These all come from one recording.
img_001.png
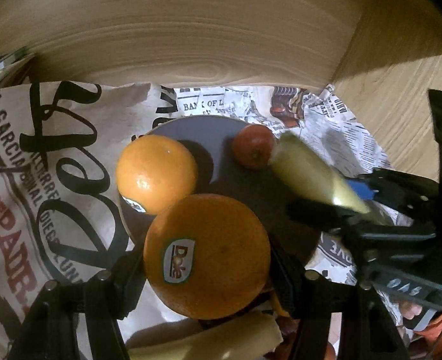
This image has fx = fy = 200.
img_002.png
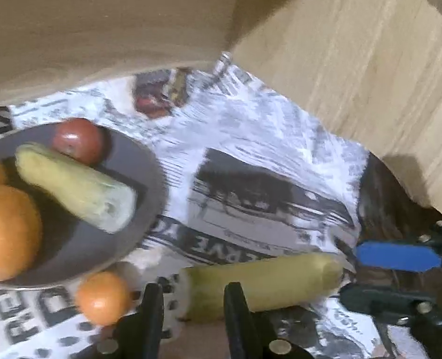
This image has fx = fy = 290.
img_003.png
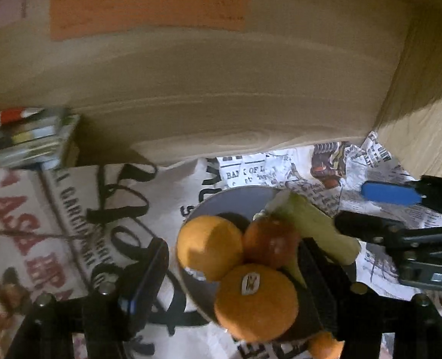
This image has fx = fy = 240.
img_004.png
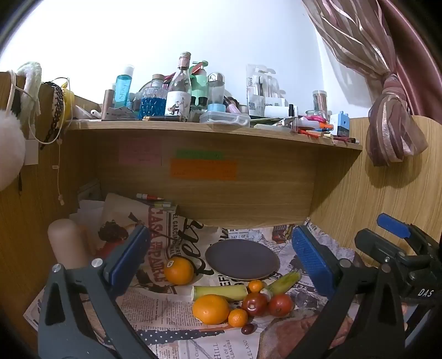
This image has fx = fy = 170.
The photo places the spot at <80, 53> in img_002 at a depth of thirty centimetres.
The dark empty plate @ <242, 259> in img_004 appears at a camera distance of forty-three centimetres.
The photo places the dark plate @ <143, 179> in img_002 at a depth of twenty-four centimetres.
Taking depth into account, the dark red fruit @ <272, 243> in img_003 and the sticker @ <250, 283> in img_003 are four centimetres apart.
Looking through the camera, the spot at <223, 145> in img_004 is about fifty-one centimetres away.
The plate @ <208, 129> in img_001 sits twenty-two centimetres from the camera.
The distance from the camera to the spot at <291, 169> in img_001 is twelve centimetres.
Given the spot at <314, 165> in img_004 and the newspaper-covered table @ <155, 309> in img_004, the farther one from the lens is the spot at <314, 165> in img_004.
